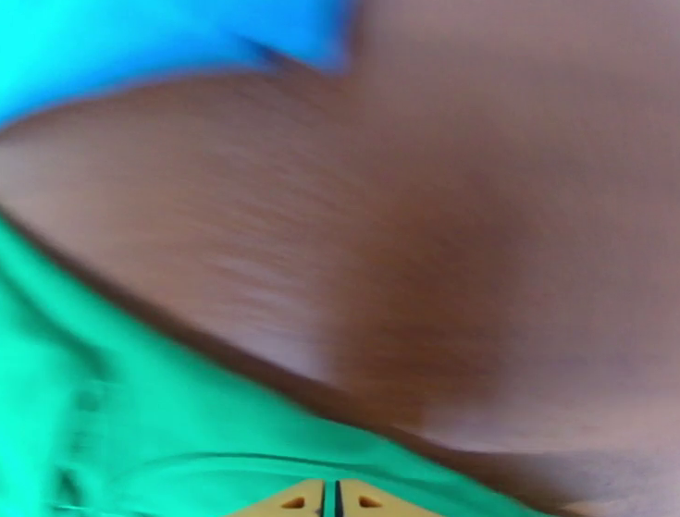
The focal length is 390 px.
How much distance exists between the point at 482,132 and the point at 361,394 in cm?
7.8

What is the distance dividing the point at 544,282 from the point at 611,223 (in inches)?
1.11

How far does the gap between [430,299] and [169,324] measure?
0.252 feet

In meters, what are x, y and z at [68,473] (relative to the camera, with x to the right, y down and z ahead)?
(-0.122, 0.092, 0.117)

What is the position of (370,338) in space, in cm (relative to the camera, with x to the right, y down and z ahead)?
(0.8, 2.1, 10.1)

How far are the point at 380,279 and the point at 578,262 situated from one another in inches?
2.19

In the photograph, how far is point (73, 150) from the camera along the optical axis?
11.2 centimetres

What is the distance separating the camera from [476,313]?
9.6 cm

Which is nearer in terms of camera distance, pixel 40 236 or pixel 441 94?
pixel 441 94

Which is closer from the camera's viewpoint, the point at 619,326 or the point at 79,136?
the point at 619,326

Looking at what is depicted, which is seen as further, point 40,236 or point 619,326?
point 40,236

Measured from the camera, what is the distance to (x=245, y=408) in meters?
0.100

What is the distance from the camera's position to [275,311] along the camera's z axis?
0.104m

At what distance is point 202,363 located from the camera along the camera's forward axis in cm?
10.6

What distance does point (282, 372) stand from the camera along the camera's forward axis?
106 millimetres

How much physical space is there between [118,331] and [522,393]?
4.85 inches

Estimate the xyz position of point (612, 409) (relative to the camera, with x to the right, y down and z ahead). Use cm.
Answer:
(8.6, 4.5, 9.1)

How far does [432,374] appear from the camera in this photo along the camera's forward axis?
9.9cm

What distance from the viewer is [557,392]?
0.094m

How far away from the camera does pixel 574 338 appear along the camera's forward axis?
93 millimetres
